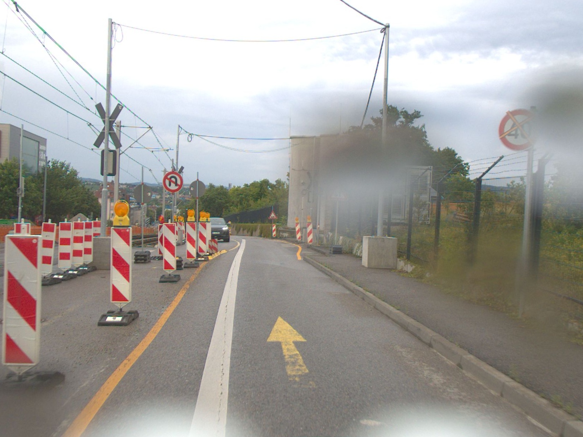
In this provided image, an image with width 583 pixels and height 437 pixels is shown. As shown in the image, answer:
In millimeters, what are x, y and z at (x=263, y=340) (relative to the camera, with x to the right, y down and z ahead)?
(-343, 1434, 7467)

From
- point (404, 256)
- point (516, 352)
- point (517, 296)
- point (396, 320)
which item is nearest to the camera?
point (516, 352)

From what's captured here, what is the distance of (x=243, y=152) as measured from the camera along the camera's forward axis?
37835 mm

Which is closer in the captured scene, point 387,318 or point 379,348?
point 379,348

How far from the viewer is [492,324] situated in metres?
8.17

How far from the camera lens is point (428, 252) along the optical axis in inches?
655

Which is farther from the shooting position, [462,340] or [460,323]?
[460,323]

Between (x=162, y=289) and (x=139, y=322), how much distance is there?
3.92 metres

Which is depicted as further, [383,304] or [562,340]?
[383,304]

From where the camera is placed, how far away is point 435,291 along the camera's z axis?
39.9 feet

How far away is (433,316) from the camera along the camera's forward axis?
8948mm

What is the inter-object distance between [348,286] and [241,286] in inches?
91.6

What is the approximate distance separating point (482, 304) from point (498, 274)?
1585 mm

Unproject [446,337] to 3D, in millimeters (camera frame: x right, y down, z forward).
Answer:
(1856, 1365, 7241)

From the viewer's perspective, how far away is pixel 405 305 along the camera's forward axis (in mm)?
9980

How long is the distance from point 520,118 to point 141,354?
612cm

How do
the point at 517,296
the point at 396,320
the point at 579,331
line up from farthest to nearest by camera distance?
the point at 517,296, the point at 396,320, the point at 579,331

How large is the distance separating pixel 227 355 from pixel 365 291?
211 inches

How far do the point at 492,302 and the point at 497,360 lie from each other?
4442mm

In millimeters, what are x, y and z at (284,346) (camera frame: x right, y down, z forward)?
(-91, 1461, 7266)

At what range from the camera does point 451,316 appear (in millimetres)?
8913

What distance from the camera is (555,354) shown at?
6.46 m

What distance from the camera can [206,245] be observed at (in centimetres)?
2116
